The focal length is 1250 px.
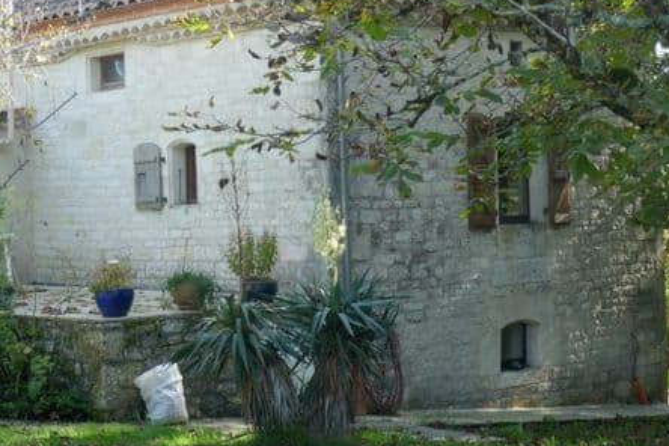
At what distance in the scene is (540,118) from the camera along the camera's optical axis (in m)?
9.81

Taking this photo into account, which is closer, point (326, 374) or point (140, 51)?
point (326, 374)

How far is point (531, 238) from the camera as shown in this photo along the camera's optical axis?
53.7 feet

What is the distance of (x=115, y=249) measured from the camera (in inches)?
654

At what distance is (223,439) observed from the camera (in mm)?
11009

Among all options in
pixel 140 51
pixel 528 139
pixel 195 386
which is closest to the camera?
pixel 528 139

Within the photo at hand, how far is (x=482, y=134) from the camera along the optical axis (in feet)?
51.2

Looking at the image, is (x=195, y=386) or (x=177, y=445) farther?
(x=195, y=386)

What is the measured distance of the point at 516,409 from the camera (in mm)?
16073

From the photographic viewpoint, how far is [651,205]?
29.3 ft

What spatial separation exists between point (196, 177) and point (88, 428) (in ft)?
15.8

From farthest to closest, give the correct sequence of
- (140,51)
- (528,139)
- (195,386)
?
(140,51) → (195,386) → (528,139)

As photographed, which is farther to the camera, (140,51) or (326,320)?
(140,51)

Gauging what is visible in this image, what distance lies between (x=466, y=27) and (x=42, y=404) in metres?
6.59

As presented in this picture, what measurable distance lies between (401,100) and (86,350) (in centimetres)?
462

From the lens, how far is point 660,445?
11.6 meters

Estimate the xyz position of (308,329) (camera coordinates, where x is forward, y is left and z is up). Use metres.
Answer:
(10.37, 0.22, -0.87)

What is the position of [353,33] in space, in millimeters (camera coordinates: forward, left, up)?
(8767, -133, 1329)

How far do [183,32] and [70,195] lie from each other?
3511mm

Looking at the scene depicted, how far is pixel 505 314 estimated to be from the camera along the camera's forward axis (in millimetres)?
16030

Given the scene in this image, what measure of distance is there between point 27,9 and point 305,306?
620cm

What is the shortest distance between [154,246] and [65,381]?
3.44 meters

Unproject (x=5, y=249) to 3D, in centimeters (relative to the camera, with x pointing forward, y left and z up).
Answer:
(1665, 438, -35)
